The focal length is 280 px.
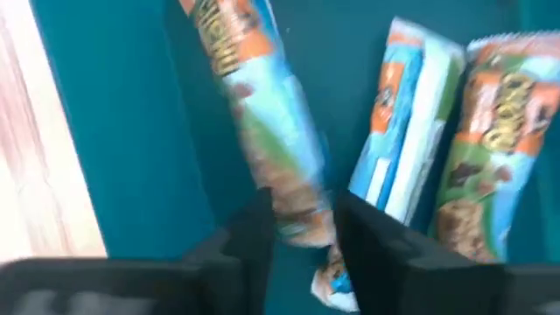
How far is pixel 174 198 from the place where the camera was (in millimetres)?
119

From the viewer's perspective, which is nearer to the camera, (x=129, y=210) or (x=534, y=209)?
(x=129, y=210)

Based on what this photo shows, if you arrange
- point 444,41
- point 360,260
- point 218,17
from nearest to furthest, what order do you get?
point 360,260, point 218,17, point 444,41

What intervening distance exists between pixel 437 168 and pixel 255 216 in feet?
0.33

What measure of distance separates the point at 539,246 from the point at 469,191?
6.0cm

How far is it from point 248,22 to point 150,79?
0.05 meters

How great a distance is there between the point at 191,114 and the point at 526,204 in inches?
6.77

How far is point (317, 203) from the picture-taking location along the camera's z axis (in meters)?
0.12

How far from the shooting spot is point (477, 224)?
0.386 ft

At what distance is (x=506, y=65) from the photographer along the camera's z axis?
11.5cm

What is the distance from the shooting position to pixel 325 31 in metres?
0.14

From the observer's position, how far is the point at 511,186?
0.12 meters

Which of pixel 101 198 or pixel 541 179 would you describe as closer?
pixel 101 198

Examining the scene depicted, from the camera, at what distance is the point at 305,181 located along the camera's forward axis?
11.3 cm

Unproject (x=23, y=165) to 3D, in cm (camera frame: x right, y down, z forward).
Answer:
(-15.0, 0.6, 16.3)

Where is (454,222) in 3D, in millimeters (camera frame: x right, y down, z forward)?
(76, 29, 121)

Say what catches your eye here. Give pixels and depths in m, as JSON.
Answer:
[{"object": "tan-and-orange bar", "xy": [301, 218], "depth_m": 0.115}]

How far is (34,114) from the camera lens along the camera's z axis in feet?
0.52
